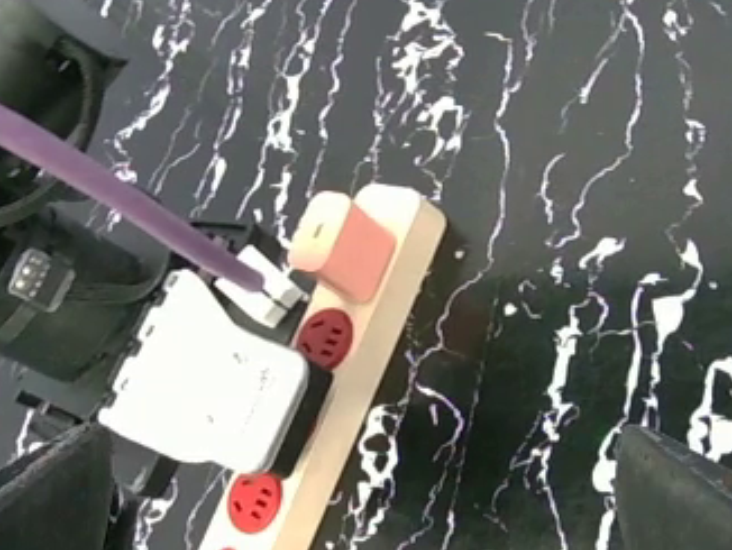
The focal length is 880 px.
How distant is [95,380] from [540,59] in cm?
31.2

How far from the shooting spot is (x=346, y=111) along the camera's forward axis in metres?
0.578

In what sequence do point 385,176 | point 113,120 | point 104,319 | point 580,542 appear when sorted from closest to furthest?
point 104,319 → point 580,542 → point 385,176 → point 113,120

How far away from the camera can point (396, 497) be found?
43.6cm

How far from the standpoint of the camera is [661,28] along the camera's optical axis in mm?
462

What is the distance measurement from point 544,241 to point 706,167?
84 mm

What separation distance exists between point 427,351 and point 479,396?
43 mm

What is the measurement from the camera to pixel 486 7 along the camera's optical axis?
1.785 feet

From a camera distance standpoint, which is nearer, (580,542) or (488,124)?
(580,542)

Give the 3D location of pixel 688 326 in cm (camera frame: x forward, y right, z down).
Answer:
(38.6, 14.2, 2.3)

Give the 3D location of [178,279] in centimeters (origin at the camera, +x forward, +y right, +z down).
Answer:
(31.1, -6.6, 0.2)

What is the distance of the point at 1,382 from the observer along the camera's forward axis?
2.249 feet

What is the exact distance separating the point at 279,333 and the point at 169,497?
0.290m

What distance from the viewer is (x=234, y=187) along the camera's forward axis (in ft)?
2.014

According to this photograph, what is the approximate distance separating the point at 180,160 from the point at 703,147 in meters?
0.388

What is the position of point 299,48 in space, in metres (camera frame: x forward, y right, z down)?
(0.636, -0.047, -0.160)

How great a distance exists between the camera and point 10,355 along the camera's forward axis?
31.3cm

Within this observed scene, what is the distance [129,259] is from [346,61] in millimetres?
309

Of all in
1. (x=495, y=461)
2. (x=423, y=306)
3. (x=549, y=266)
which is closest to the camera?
(x=495, y=461)

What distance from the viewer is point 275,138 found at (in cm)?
61.1

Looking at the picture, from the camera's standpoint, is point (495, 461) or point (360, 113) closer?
point (495, 461)

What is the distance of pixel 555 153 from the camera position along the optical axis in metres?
0.468

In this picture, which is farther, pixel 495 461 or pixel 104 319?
pixel 495 461
